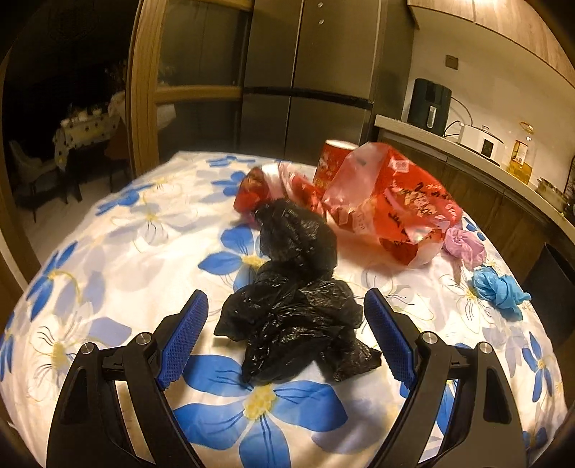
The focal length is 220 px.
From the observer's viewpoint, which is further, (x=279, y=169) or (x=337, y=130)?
(x=337, y=130)

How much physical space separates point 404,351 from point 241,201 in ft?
0.641

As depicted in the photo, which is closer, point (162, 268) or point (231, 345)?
point (231, 345)

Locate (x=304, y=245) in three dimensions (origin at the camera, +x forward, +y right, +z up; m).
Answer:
(0.126, 0.010, -0.005)

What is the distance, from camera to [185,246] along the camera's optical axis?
19.4 centimetres

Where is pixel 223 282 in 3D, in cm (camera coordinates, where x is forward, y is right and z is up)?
(16.8, -4.9, -3.7)

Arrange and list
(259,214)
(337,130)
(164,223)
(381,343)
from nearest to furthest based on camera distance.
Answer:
(381,343), (259,214), (164,223), (337,130)

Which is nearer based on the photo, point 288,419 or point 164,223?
point 288,419

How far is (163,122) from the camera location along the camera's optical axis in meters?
0.849

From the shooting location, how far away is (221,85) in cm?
101.4

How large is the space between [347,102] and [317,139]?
21.1cm

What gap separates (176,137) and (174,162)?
0.712 meters

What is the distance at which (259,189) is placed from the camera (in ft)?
0.715

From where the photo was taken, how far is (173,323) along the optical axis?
80 millimetres

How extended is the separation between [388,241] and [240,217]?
170 millimetres

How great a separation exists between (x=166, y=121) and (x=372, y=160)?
3.466 ft

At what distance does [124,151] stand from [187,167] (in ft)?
4.363

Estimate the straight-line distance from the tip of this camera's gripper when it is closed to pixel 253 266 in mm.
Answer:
67

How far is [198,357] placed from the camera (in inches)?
4.44

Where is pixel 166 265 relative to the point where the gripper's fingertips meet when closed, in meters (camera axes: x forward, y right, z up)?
(0.039, -0.102, 0.009)

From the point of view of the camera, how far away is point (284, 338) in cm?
10.4

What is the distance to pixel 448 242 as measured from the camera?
0.237 metres

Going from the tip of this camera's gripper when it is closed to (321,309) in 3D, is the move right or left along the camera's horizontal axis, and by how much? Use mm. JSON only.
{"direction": "right", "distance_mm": 20}

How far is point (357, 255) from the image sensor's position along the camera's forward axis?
22.6 cm

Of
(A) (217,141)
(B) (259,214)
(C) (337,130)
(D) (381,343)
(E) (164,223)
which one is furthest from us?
(A) (217,141)

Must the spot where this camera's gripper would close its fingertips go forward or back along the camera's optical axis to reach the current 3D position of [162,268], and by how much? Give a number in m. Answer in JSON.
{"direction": "forward", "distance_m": 0.035}

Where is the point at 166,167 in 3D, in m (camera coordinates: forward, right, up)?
(0.396, -0.246, 0.139)
